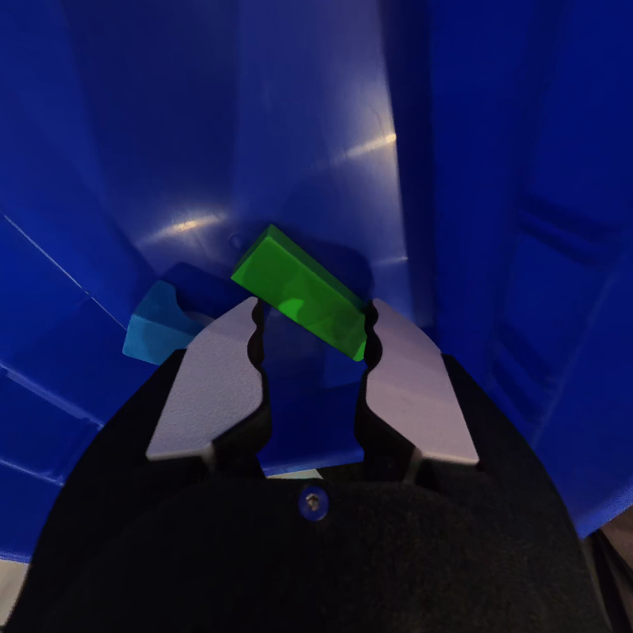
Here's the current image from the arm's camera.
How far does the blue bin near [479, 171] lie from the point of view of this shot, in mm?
About 84mm from the camera.
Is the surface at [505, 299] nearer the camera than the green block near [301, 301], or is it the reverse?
the surface at [505, 299]
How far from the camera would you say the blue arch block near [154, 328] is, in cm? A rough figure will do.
Roughly 12cm.
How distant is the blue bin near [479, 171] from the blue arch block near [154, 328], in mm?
Looks like 141mm.
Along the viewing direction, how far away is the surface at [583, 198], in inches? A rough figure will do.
About 2in.
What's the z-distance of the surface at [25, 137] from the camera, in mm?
101mm.
